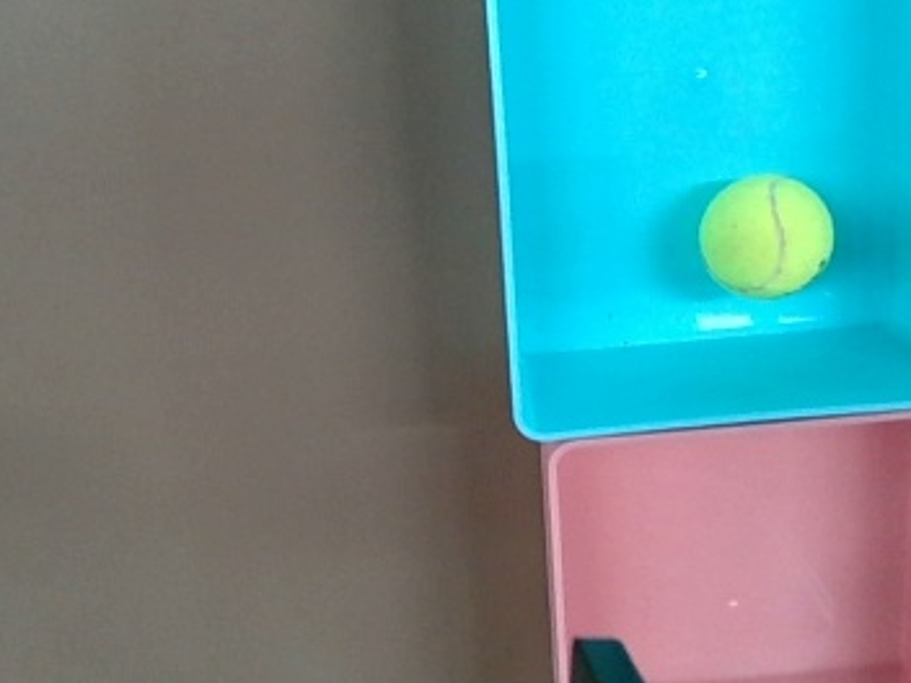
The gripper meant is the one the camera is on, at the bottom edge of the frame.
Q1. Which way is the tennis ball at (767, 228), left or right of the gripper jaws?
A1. right

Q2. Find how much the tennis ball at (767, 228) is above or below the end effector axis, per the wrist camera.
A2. 0.054 metres up

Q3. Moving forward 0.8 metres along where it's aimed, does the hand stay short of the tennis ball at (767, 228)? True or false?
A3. false

